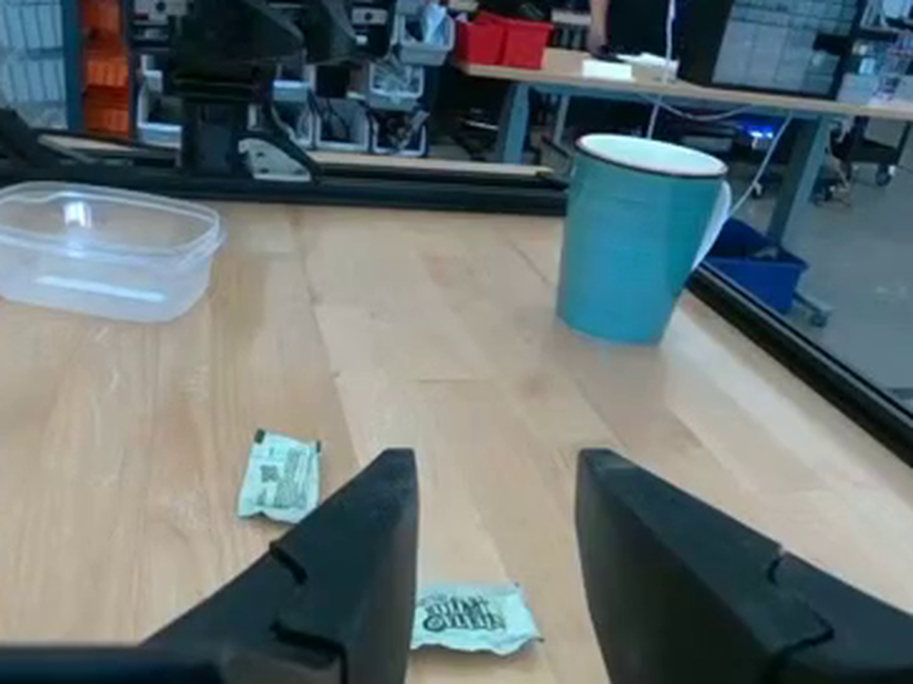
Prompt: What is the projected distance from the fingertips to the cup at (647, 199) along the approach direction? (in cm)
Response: approximately 38.9 centimeters

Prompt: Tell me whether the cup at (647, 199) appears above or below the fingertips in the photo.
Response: above

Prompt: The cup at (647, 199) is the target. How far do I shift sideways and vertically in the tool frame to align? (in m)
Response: right 0.128 meters, down 0.036 meters

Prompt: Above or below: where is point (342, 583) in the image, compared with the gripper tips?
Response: below

